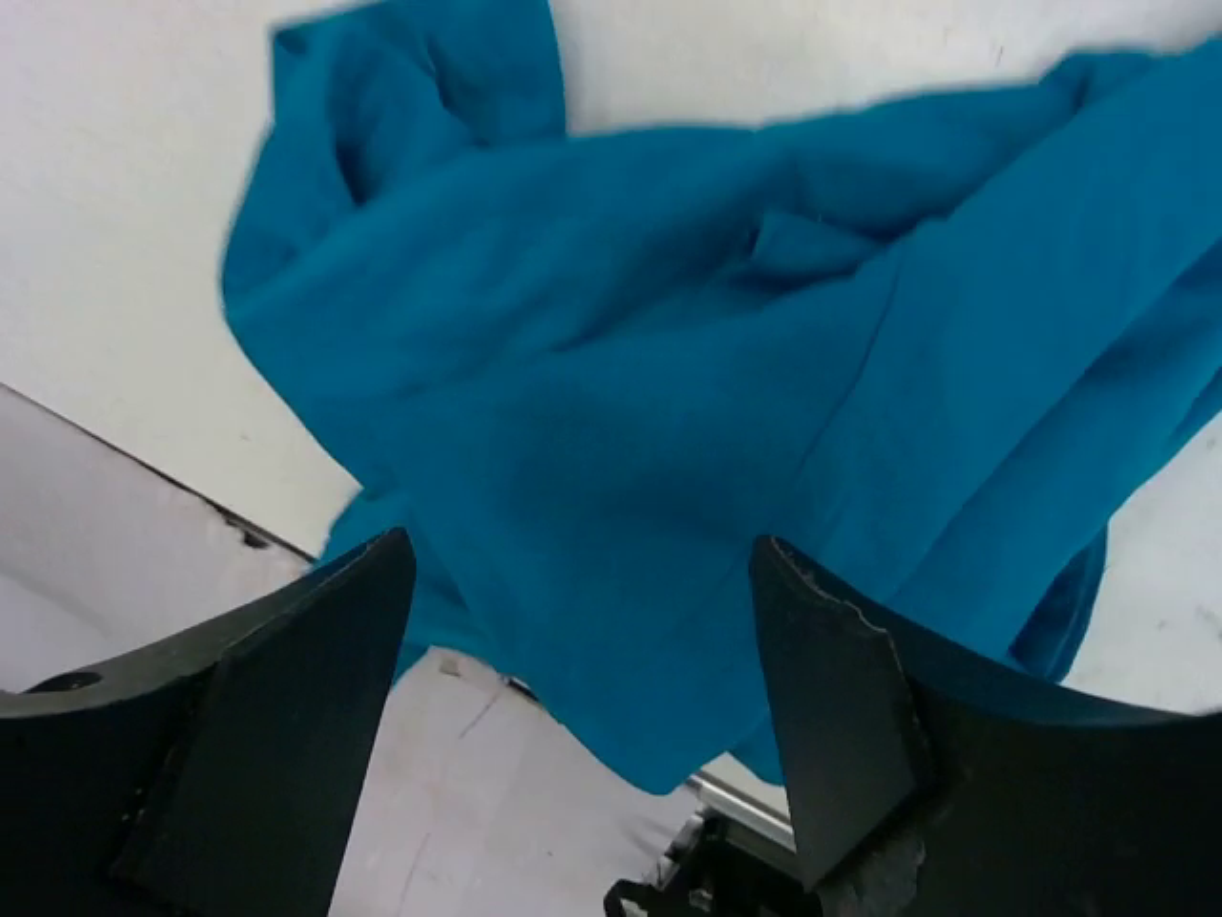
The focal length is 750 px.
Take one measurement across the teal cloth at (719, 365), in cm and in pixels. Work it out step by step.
True size: about 17.0 cm
Opposite edges: (694, 769), (735, 129)
Size in pixels = sqrt((735 - 694)^2 + (769 - 129)^2) = 641 px
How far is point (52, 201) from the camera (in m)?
0.268
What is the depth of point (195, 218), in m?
0.255
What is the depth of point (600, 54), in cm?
20.1
